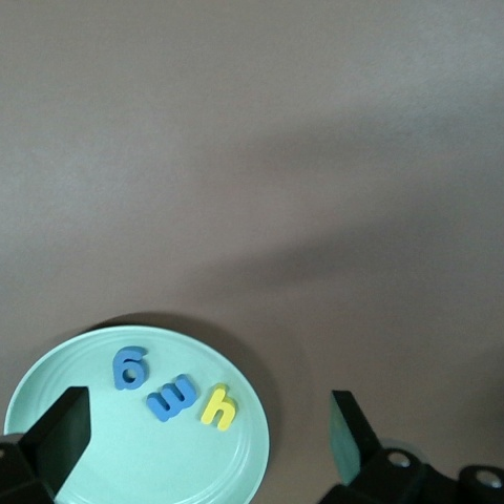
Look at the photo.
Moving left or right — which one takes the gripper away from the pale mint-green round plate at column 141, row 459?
right
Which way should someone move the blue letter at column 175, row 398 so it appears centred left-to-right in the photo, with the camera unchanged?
right
